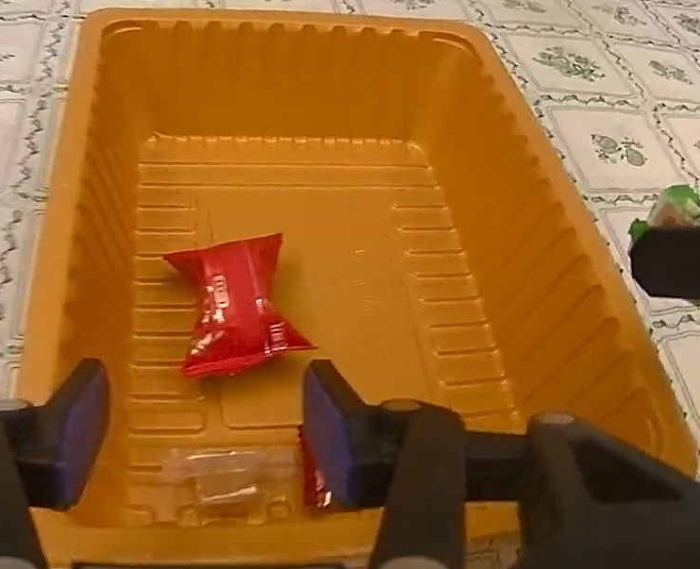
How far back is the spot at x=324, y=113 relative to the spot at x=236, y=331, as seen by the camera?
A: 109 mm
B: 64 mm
A
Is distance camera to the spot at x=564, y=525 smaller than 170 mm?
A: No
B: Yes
B
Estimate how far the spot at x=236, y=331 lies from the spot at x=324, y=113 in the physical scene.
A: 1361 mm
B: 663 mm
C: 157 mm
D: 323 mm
C
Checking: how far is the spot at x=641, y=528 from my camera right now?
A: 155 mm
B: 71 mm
B
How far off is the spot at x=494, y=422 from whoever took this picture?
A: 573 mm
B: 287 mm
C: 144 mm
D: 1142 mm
B
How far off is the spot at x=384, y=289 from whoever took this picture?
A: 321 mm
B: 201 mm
A
